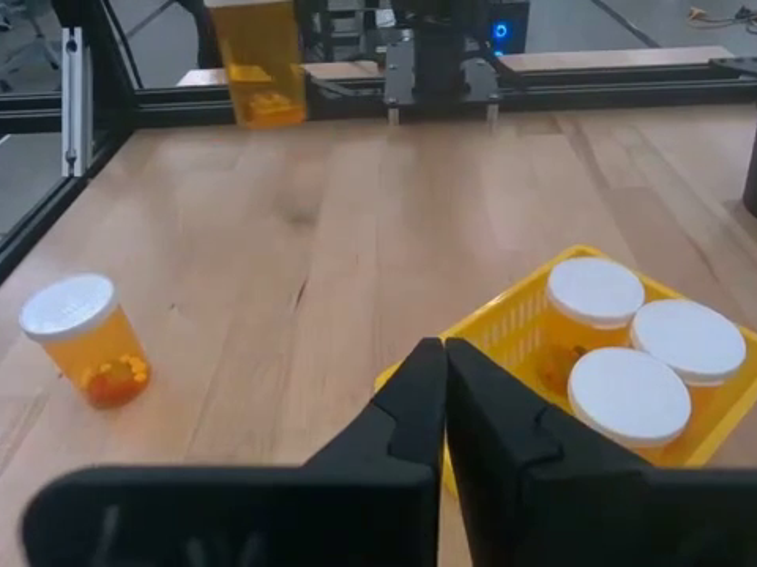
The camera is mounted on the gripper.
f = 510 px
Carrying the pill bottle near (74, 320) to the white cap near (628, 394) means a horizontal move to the right in the frame.
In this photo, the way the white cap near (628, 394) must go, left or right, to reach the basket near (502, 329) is left.
